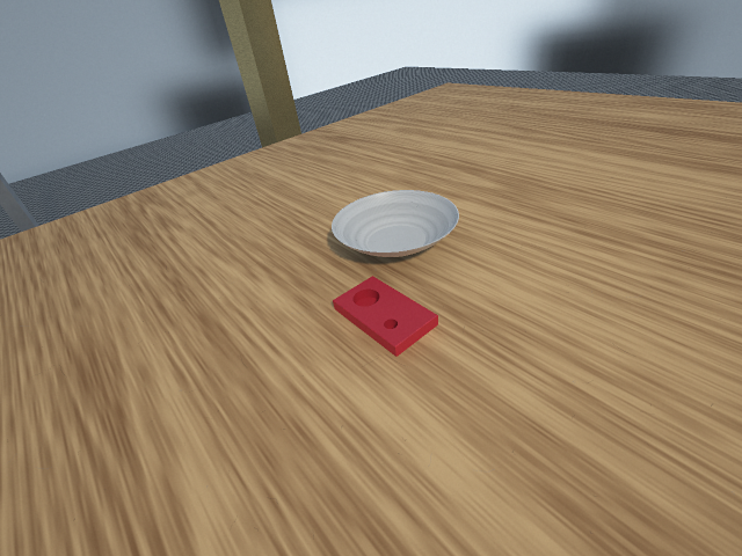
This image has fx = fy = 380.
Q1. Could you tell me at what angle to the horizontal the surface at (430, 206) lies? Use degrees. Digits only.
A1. 41

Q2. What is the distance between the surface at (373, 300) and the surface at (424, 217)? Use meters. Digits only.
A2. 0.12

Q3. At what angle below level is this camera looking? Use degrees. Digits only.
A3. 37

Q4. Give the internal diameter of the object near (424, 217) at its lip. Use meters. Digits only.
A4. 0.11

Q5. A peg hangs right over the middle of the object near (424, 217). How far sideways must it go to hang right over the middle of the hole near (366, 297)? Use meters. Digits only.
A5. 0.09

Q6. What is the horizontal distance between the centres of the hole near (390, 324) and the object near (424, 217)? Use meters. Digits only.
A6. 0.12

